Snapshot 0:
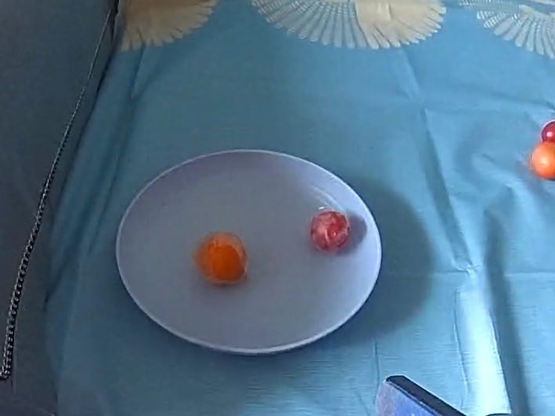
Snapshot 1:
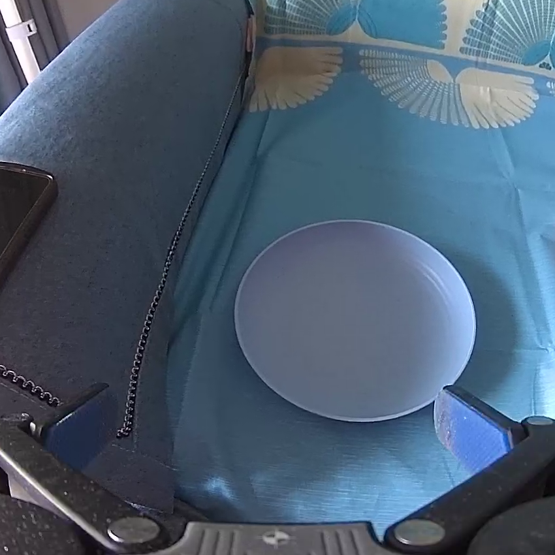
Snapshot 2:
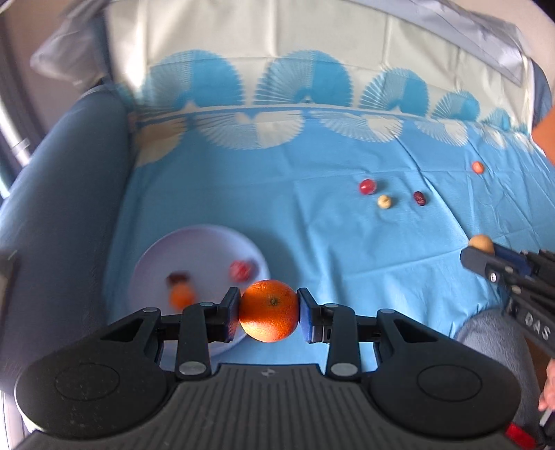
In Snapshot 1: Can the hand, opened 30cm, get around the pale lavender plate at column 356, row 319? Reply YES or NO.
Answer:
YES
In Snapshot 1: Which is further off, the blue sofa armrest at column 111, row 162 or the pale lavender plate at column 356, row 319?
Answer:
The pale lavender plate, it's more distant.
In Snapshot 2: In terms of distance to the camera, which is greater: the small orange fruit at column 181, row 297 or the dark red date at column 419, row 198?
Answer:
Looks like the dark red date.
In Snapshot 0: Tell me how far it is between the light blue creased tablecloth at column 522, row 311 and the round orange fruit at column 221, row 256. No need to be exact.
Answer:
Close to 24cm.
